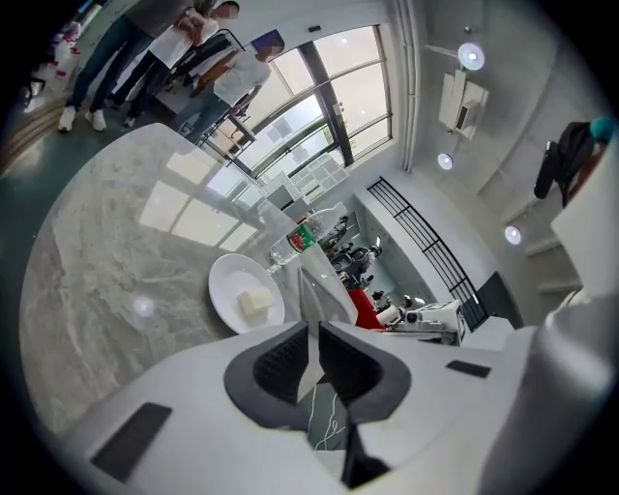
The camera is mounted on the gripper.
Looking through the camera, point (223, 130) is about 2.05 meters away.
From the camera's viewpoint, the farther of point (316, 144) and point (380, 196) is point (380, 196).
Point (422, 232) has a depth from the camera of 4.15 meters.
The camera depth at point (368, 219) is 5.32 meters.
Measured in 3D, the distance from point (368, 219) to point (316, 144) is 3.27 meters.
From the viewpoint of this photo, point (407, 194) is 4.57 meters away.
